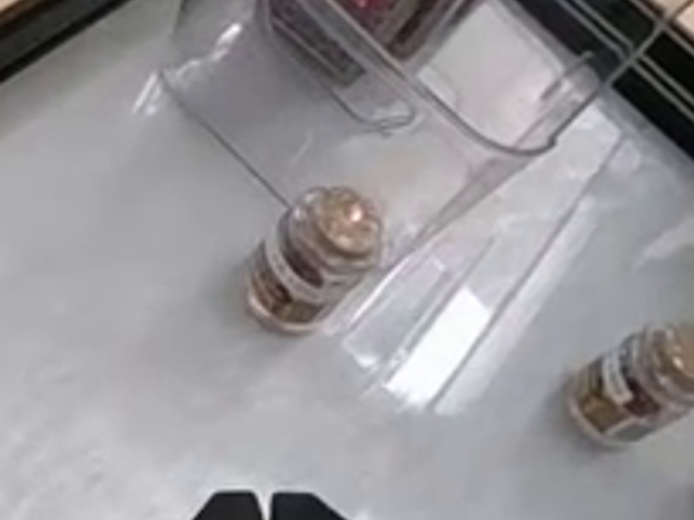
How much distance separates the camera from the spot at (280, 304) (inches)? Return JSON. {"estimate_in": 18.0}
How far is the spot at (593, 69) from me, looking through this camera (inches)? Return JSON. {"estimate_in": 26.8}
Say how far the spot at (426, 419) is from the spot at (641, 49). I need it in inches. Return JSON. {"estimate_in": 12.4}
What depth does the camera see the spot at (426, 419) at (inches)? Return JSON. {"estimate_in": 19.0}
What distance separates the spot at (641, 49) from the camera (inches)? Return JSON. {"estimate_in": 27.3}
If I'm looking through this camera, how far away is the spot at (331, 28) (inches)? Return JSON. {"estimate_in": 18.2}
